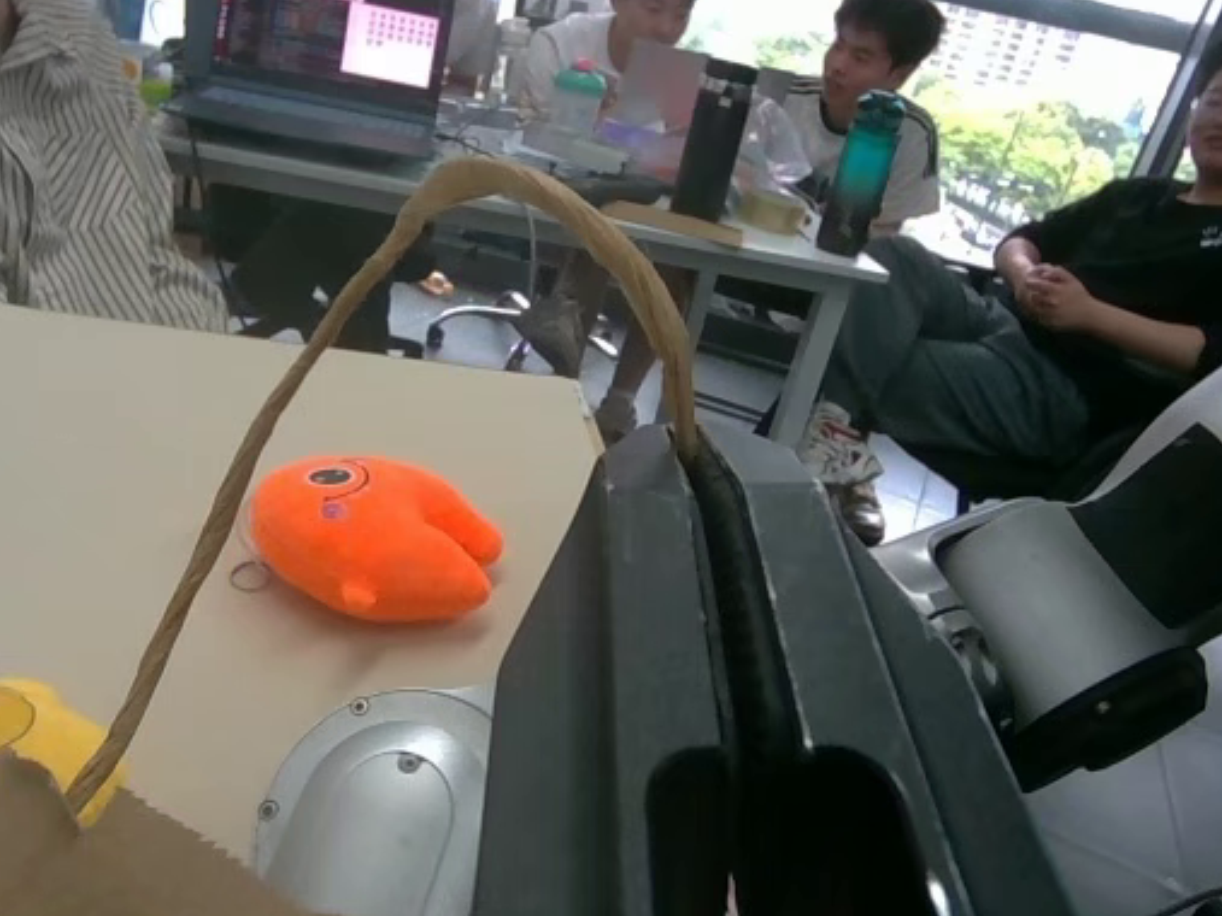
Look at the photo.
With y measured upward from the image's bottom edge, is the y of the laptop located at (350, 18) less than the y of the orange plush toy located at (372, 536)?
no
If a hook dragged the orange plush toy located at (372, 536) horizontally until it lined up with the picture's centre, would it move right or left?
right
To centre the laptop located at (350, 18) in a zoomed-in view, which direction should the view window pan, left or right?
left
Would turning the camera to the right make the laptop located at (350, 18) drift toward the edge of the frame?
yes
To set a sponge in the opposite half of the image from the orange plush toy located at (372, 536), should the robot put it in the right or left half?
right
